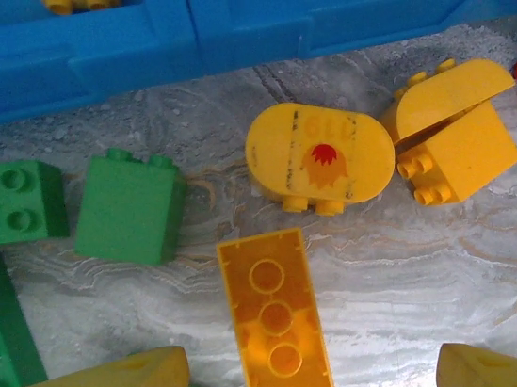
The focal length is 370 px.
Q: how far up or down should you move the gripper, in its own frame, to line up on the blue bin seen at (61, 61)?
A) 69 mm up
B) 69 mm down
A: A
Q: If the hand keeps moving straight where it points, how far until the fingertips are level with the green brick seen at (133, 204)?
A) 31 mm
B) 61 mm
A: B
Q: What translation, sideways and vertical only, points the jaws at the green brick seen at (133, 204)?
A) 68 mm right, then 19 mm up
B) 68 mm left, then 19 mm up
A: B
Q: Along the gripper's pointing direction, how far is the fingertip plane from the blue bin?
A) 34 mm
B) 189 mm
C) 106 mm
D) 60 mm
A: D
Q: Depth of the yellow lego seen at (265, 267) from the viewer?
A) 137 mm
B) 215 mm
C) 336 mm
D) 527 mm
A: A
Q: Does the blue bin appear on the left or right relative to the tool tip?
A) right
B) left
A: B
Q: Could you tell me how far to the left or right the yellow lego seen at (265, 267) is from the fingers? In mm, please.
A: 17 mm left
